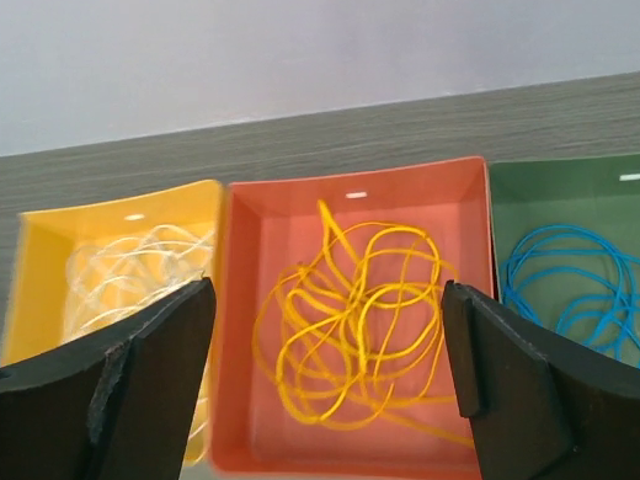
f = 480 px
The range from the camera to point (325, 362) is 14.0 inches.
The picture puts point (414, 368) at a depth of 13.3 inches.
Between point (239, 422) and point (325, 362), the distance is 2.9 inches.
